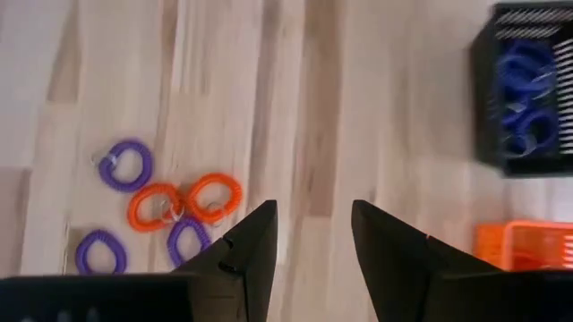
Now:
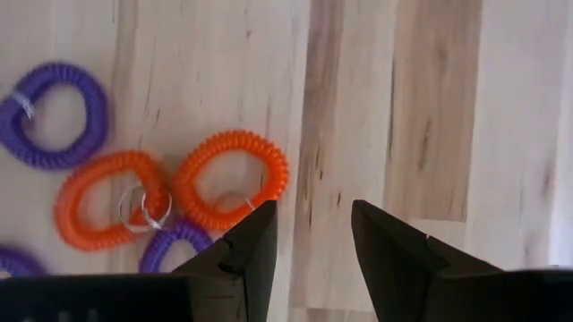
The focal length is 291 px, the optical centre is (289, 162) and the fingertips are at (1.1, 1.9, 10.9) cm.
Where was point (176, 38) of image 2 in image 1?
[187, 127]
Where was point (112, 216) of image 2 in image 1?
[154, 215]
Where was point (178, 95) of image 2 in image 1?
[187, 156]
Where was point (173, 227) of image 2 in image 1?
[184, 220]
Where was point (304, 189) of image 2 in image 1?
[250, 202]
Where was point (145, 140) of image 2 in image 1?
[171, 178]
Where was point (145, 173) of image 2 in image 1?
[171, 193]
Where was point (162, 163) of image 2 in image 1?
[179, 189]
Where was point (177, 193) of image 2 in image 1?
[187, 203]
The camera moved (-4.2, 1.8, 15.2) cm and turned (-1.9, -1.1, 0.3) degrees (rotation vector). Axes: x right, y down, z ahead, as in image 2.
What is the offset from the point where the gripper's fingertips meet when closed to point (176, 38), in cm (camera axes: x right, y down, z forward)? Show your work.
Match in image 1: (187, 127)
Lens distortion: small
With the camera's turn undone = (187, 127) rotated by (1.9, 1.1, -0.3) degrees = (193, 118)
Disparity in y = 118 - 38 = 80 px
Pixels from centre = 118 - 162 = -44 px
Depth = (focal length * move down - pixels from centre * move ahead) / disparity = (291 * 1.8 - (-44) * 15.2) / 80 = (523.8 - (-668.8)) / 80 = 1192.6 / 80 = 14.9 cm
Right of the camera = (x - centre x) * depth / focal length = (176 - 289) * 14.9 / 291 = -5.8 cm
Down from the camera = (y - centre y) * depth / focal length = (38 - 162) * 14.9 / 291 = -6.3 cm
From the fingertips = (right, down, depth) - fingertips = (-5.8, -6.3, 14.9) - (1.1, 1.9, 10.9) = (-6.9, -8.2, 4.0) cm
Between the fingers? no
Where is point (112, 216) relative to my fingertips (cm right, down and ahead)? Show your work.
Match in image 1: (154, 215)
Lens distortion: small
With the camera's turn undone = (154, 215) rotated by (1.9, 1.1, -0.3) degrees = (162, 205)
Disparity in x = 162 - 112 = 50 px
Pixels from centre = 162 - 289 = -127 px
Depth = (focal length * move right - pixels from centre * move ahead) / disparity = (291 * (-4.2) - (-127) * 15.2) / 50 = (-1222.2 - (-1930.4)) / 50 = 708.2 / 50 = 14.2 cm
Right of the camera = (x - centre x) * depth / focal length = (112 - 289) * 14.2 / 291 = -8.6 cm
Down from the camera = (y - centre y) * depth / focal length = (216 - 162) * 14.2 / 291 = 2.6 cm
From the fingertips = (right, down, depth) - fingertips = (-8.6, 2.6, 14.2) - (1.1, 1.9, 10.9) = (-9.7, 0.7, 3.3) cm
Between the fingers? no
